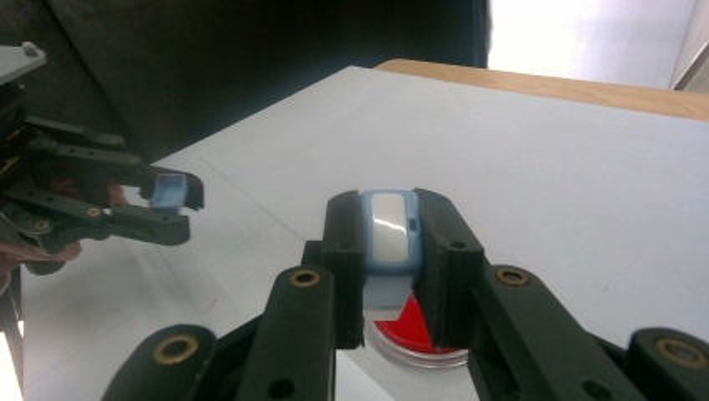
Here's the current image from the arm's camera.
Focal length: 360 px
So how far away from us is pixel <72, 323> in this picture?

Close to 10.7 inches.

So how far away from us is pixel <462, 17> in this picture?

Close to 58.2 inches.

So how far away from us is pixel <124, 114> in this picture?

Close to 40.7 inches.

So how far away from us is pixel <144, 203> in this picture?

Close to 15.6 inches.

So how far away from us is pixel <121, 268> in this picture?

Close to 12.2 inches.

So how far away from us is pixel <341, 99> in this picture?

Close to 19.8 inches.

